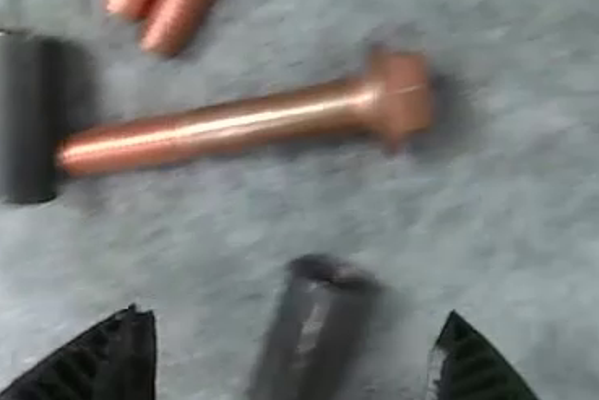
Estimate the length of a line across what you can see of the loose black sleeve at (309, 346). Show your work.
Real span ≈ 1.8 cm
Edge pixels: (268, 333), (353, 360)
Span in pixels = √((353 − 268)² + (360 − 333)²) = 89 px
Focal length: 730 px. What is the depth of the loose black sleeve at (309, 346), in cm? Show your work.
Distance = focal length × real span ÷ span in pixels = 730 × 1.8 ÷ 89 = 14.8 cm
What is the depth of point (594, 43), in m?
0.123
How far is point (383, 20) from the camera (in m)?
0.130
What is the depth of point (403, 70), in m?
0.124
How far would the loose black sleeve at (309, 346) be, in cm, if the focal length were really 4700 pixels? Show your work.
Distance = focal length × real span ÷ span in pixels = 4700 × 1.8 ÷ 89 = 95.1 cm
